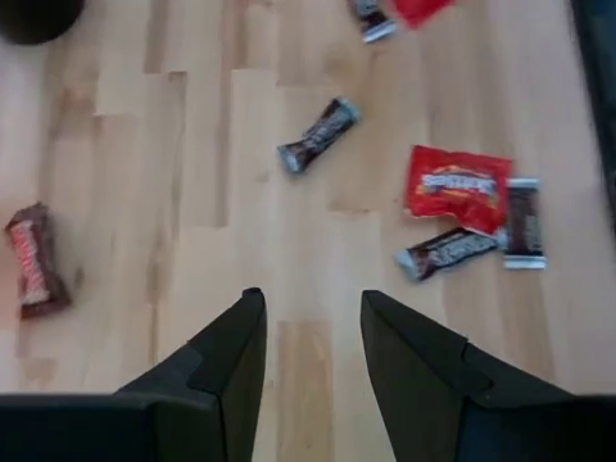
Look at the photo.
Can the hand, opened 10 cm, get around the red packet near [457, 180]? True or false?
True.
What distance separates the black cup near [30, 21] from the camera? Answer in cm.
Around 38.7 cm.
